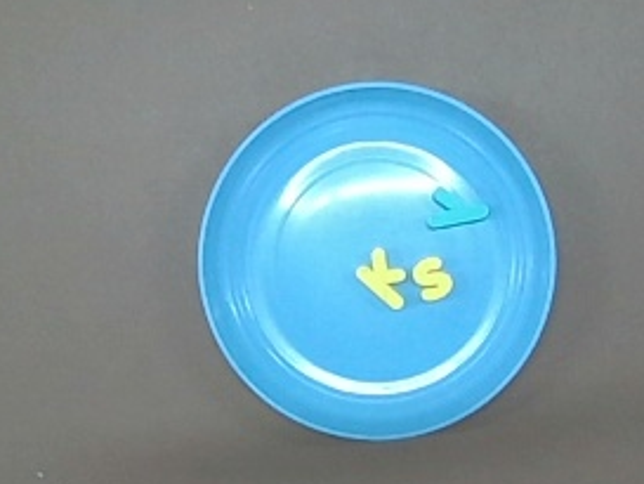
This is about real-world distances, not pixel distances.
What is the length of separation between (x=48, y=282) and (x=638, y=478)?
0.366 metres

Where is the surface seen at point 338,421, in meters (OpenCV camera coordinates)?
(0.009, 0.102, 0.513)

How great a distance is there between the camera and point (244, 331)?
518 millimetres

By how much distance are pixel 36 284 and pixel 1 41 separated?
142mm

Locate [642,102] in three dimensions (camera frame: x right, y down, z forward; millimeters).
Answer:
(181, -77, 524)

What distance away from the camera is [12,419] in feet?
1.783

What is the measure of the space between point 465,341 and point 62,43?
0.949 feet

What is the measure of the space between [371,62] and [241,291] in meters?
0.149

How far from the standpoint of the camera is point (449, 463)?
20.79 inches

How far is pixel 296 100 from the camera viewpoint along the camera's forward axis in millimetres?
535

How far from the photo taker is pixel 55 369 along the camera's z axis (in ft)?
1.778

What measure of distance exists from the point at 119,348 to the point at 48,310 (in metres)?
0.048

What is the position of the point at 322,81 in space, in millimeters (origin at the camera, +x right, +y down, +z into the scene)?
(0, -90, 534)

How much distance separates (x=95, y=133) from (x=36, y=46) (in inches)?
2.39

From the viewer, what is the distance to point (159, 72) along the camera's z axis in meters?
0.539

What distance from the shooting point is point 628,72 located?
525 millimetres

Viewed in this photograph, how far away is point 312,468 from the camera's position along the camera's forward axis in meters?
0.533

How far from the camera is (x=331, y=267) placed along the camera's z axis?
1.725 feet
